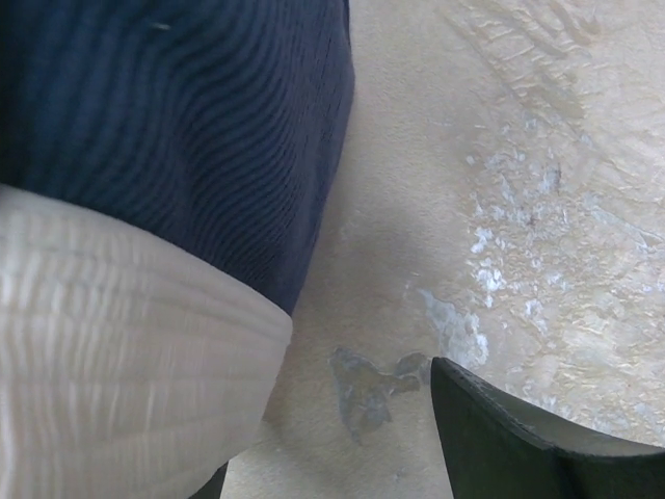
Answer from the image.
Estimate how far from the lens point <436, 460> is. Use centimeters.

~15.6 centimeters

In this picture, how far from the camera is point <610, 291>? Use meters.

~0.154 meters

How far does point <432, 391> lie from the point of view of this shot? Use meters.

~0.141 meters

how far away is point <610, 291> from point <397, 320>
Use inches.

~2.9 inches

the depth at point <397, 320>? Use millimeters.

~158 millimeters

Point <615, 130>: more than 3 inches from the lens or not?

yes

